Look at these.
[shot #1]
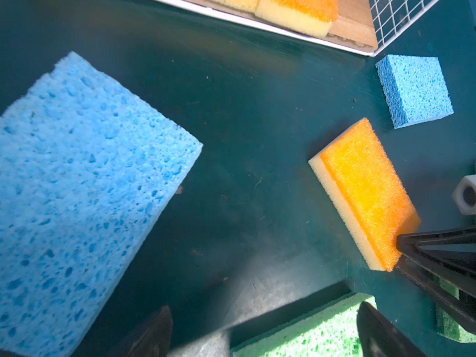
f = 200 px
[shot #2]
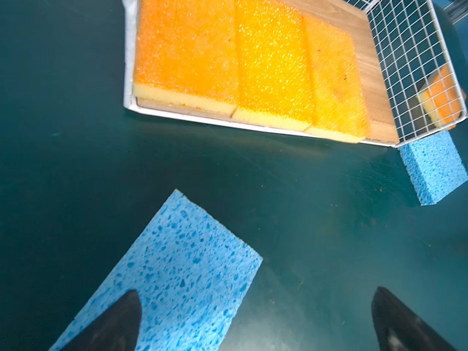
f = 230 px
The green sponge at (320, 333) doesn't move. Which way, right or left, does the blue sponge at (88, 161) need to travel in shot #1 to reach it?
right
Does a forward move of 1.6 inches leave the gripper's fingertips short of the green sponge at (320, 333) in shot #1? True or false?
false
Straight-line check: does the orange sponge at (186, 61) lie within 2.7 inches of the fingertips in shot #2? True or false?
false
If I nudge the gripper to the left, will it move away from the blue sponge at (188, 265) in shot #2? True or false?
false
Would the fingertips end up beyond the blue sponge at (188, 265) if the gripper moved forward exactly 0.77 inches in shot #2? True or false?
false
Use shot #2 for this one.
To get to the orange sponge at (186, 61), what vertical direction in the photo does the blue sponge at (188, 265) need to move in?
up
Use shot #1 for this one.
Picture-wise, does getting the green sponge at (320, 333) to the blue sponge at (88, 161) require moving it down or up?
up
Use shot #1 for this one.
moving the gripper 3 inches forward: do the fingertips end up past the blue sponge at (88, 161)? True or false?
true
